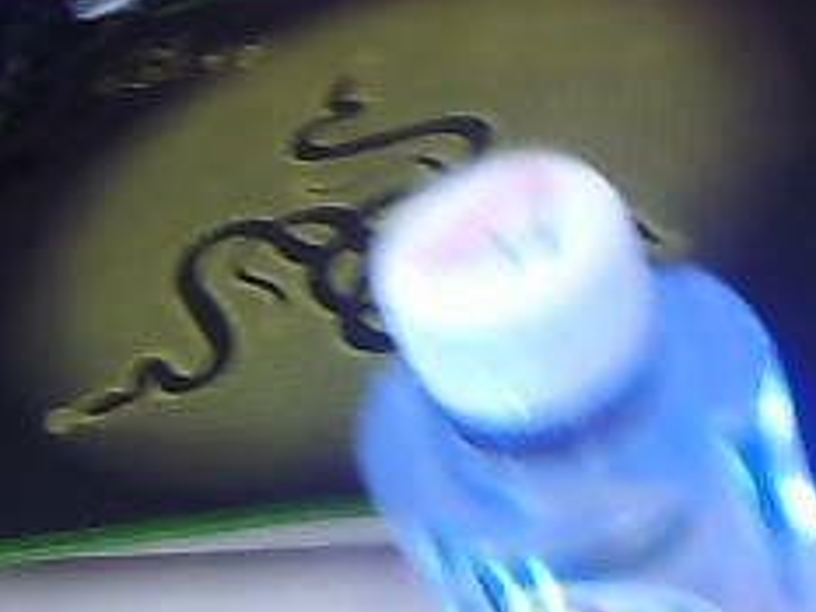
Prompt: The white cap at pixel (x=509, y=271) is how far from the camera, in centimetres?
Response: 19 centimetres, roughly.

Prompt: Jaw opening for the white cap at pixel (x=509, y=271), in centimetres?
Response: Approximately 3 centimetres.

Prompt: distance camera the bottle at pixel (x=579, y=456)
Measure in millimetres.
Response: Depth: 199 millimetres.

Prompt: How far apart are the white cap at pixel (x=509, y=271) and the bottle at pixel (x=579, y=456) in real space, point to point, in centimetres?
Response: 3 centimetres or so.

